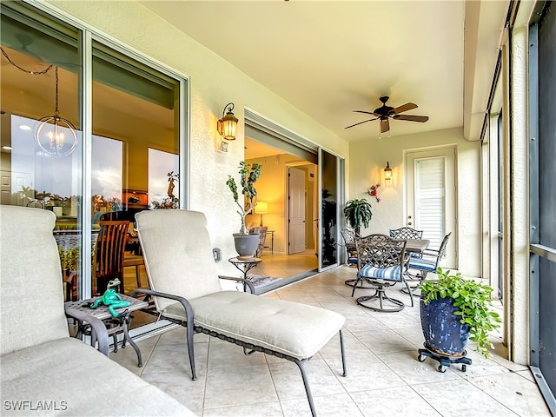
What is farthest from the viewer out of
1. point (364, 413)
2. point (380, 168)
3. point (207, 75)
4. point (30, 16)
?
point (380, 168)

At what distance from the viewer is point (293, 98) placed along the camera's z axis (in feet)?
14.0

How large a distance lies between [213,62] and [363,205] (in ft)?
14.0

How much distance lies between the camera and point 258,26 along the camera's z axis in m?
2.63

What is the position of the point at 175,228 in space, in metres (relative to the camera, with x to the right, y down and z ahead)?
(-0.81, 0.16, 2.22)

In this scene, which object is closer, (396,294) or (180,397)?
(180,397)

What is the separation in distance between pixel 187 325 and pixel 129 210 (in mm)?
1622

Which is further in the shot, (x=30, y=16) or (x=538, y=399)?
(x=30, y=16)

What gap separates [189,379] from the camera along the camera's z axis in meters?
1.80

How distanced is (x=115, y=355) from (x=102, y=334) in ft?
3.54

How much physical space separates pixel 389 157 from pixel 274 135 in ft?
10.2

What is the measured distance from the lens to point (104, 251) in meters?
2.46

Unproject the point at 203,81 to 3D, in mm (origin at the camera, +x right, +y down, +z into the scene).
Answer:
(-791, -1356, 3004)

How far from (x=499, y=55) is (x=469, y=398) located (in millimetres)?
2742

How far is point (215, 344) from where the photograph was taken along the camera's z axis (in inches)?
91.7

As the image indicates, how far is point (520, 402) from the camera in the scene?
158 centimetres

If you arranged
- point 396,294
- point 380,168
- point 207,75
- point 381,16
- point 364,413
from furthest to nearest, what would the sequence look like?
point 380,168 → point 396,294 → point 207,75 → point 381,16 → point 364,413

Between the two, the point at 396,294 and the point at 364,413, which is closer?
the point at 364,413

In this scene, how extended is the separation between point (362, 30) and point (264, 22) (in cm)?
94

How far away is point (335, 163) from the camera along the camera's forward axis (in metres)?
6.10

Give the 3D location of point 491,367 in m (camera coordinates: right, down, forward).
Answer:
(1.48, 1.11, 1.96)

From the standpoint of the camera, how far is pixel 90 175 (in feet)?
7.08

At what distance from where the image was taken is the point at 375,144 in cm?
638
